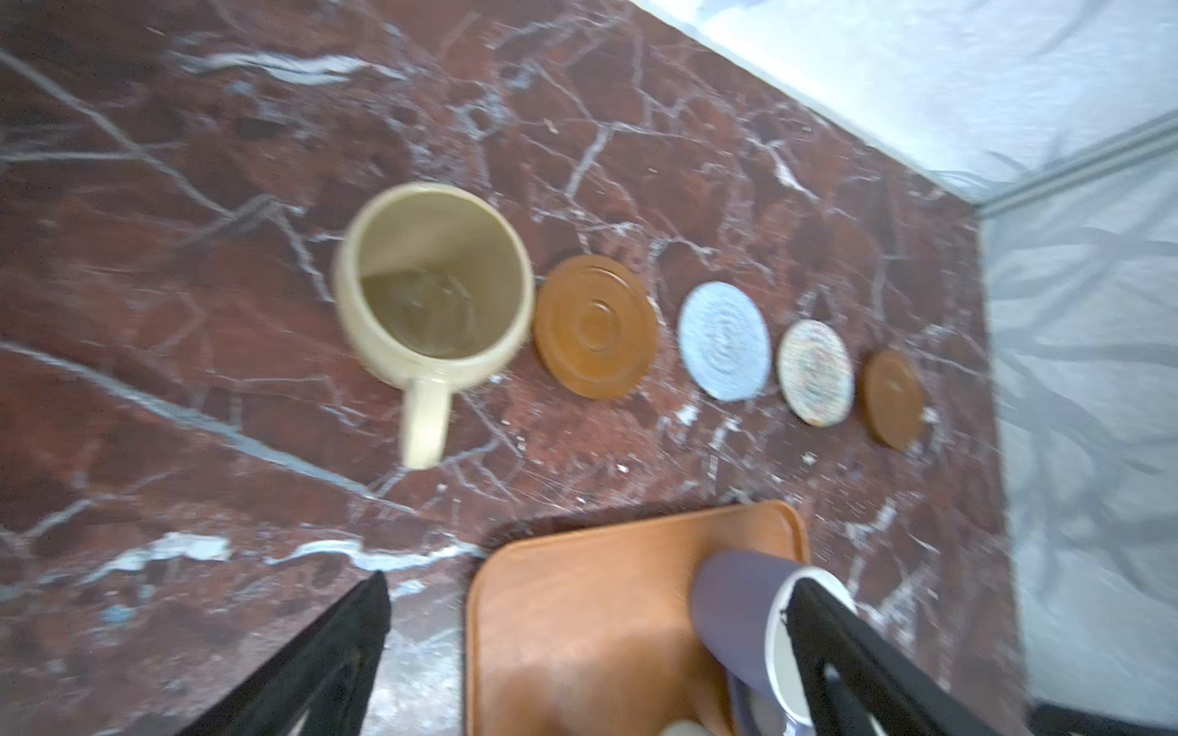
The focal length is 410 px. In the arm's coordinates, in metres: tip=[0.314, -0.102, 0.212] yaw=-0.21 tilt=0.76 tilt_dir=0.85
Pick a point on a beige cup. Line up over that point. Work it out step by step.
Beige cup: at (431, 279)
Where the gripper would land: (451, 503)
Gap right in the picture ≈ -0.021 m
Gap up in the picture ≈ 0.141 m
Picture right, in the arm's axes = (cos(yaw), sin(yaw)) = (cos(-0.21), sin(-0.21)) = (0.978, -0.208)
Picture up, in the arm's axes = (-sin(yaw), cos(yaw)) = (0.208, 0.978)
Move = gap right * picture right + gap up * picture up = -0.021 * (0.978, -0.208) + 0.141 * (0.208, 0.978) = (0.009, 0.142) m
New position = tip + move = (0.314, -0.102) + (0.009, 0.142) = (0.323, 0.040) m
Length of the move = sqrt(0.009^2 + 0.142^2) = 0.142 m
Already lined up (within 0.02 m)? 0.142 >= 0.02, so no
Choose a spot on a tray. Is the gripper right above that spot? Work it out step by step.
Tray: at (586, 655)
Where the gripper would land: (451, 503)
Gap right in the picture ≈ 0.099 m
Gap up in the picture ≈ -0.103 m
Picture right, in the arm's axes = (cos(yaw), sin(yaw)) = (cos(-0.21), sin(-0.21)) = (0.978, -0.208)
Picture up, in the arm's axes = (-sin(yaw), cos(yaw)) = (0.208, 0.978)
Move = gap right * picture right + gap up * picture up = 0.099 * (0.978, -0.208) + (-0.103) * (0.208, 0.978) = (0.075, -0.121) m
New position = tip + move = (0.314, -0.102) + (0.075, -0.121) = (0.389, -0.223) m
Length of the move = sqrt(0.075^2 + (-0.121)^2) = 0.142 m
Lined up (within 0.02 m)? 0.142 >= 0.02, so no
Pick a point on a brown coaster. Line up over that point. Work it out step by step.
Brown coaster: at (595, 328)
Where the gripper would land: (451, 503)
Gap right in the picture ≈ 0.103 m
Gap up in the picture ≈ 0.121 m
Picture right, in the arm's axes = (cos(yaw), sin(yaw)) = (cos(-0.21), sin(-0.21)) = (0.978, -0.208)
Picture up, in the arm's axes = (-sin(yaw), cos(yaw)) = (0.208, 0.978)
Move = gap right * picture right + gap up * picture up = 0.103 * (0.978, -0.208) + 0.121 * (0.208, 0.978) = (0.126, 0.097) m
New position = tip + move = (0.314, -0.102) + (0.126, 0.097) = (0.440, -0.005) m
Length of the move = sqrt(0.126^2 + 0.097^2) = 0.159 m
Already lined up (within 0.02 m)? 0.159 >= 0.02, so no
